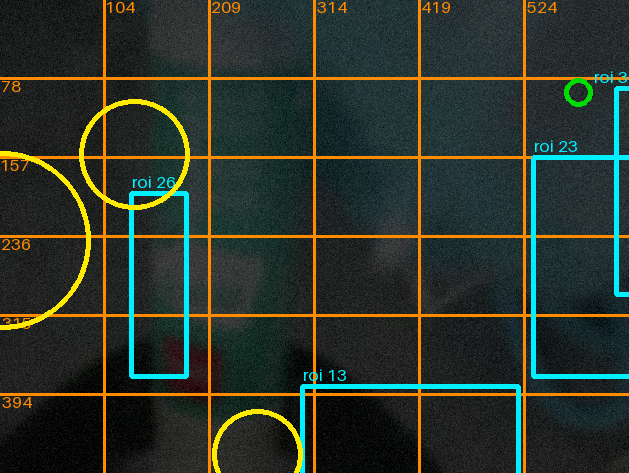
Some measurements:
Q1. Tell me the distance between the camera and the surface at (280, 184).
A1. 10.0 centimeters

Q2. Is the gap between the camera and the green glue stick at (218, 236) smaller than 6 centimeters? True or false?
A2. false

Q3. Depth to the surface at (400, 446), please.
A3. 10.4 centimeters

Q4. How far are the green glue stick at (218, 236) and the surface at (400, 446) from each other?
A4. 4.0 centimeters

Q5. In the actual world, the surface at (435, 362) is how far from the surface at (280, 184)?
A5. 11.6 centimeters

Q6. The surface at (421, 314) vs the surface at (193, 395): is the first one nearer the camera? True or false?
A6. false

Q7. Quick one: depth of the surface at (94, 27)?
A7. 15.9 centimeters

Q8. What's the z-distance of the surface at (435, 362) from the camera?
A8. 20.2 centimeters

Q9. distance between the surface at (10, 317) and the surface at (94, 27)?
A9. 8.1 centimeters

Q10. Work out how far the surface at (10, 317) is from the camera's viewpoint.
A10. 18.9 centimeters

